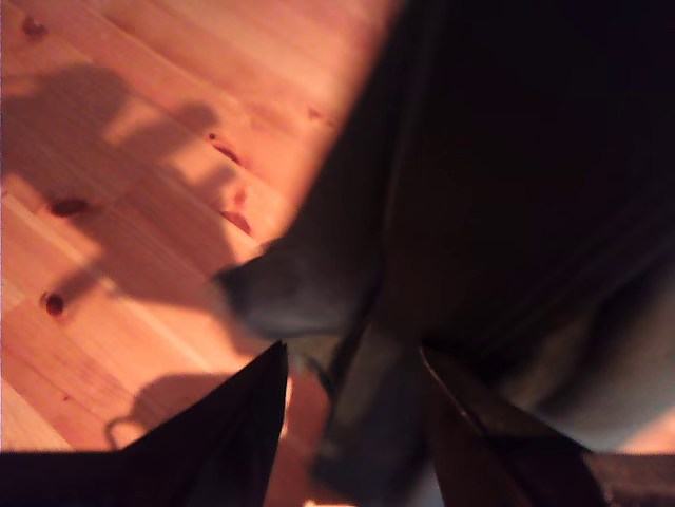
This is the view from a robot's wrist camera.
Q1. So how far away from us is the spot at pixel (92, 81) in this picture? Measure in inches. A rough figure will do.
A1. Looks like 18 in.

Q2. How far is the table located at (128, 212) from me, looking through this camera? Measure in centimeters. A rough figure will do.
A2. 40 cm.

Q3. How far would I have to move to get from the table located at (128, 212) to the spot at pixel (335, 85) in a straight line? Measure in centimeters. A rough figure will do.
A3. I get 23 cm.

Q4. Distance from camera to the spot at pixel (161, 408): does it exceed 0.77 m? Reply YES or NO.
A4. NO

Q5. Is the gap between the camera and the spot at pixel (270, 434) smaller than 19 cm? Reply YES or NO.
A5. YES

